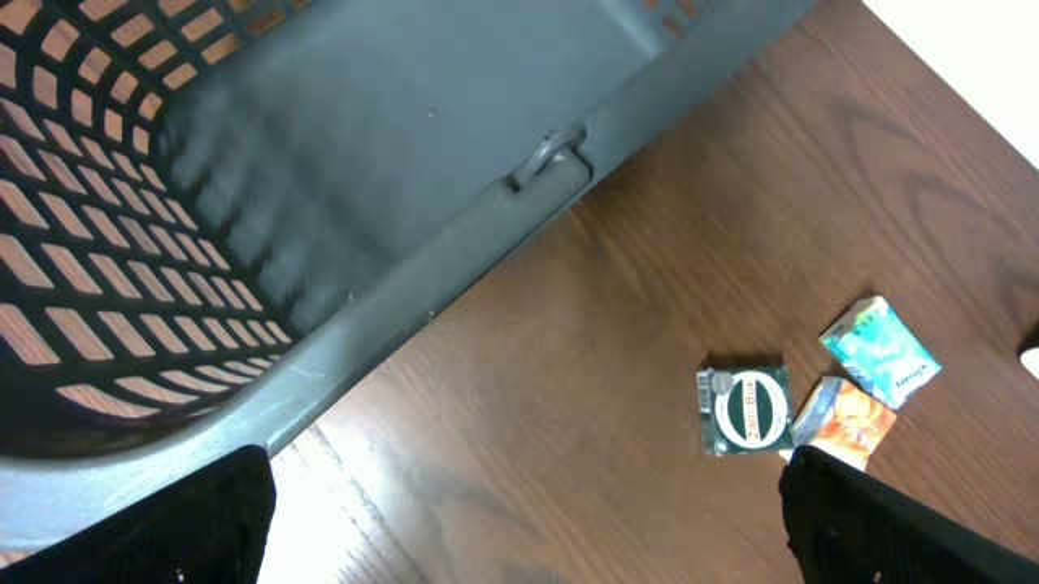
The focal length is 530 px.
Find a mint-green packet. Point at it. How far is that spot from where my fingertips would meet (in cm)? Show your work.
Where the fingertips would meet: pixel (518, 479), depth ≈ 9.5 cm
Mint-green packet: pixel (867, 339), depth ≈ 39.2 cm
Forward = object depth - fingertip depth = 39.2 - 9.5 = 29.7 cm
Right of the fingertips ≈ 25.9 cm
Down from the fingertips ≈ 0.1 cm
Total distance = √(forward² + right² + down²) = √(29.7² + 25.9² + 0.1²) = 39.4 cm
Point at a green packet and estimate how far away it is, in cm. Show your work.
Location: (744, 395)
Edges: (700, 413), (792, 404)
Size in the image = √((792 - 700)² + (413 - 404)²) = 92 px
True size ≈ 6.8 cm
Distance = focal length × true size / size in the image = 530 × 6.8 / 92 = 39.2 cm
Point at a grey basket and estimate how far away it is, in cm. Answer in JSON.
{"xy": [286, 159], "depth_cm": 39.5}
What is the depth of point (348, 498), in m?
0.373
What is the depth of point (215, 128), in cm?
39.3
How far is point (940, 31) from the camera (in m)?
0.475
